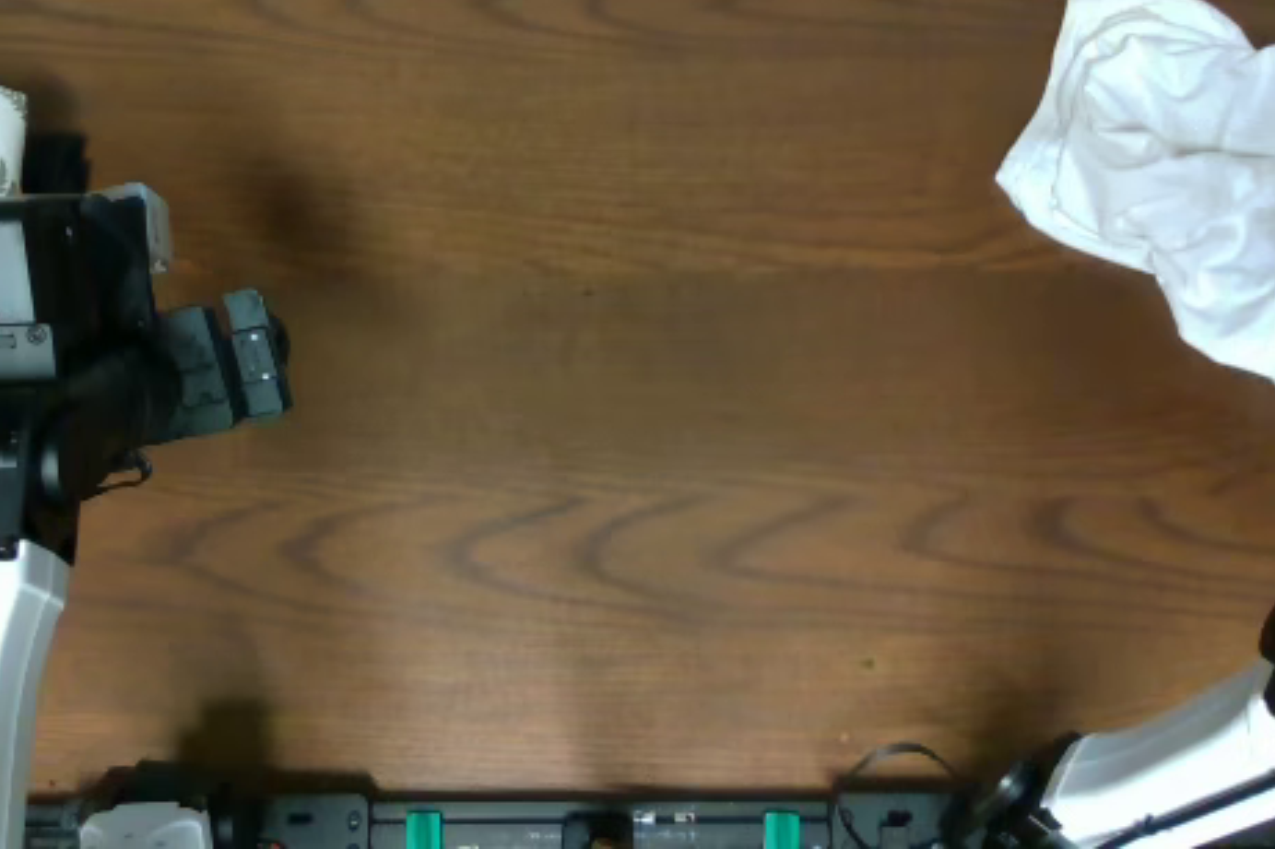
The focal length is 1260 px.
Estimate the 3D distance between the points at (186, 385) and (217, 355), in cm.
2.3
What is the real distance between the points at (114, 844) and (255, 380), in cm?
24.4
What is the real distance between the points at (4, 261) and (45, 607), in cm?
13.8
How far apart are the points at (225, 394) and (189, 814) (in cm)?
23.1
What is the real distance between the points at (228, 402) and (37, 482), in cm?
17.2
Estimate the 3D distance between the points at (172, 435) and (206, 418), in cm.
2.0
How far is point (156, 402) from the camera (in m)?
0.61
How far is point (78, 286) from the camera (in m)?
0.54
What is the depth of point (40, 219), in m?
0.52
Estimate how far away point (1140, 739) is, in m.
0.64
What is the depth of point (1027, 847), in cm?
69.2
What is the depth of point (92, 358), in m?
0.57
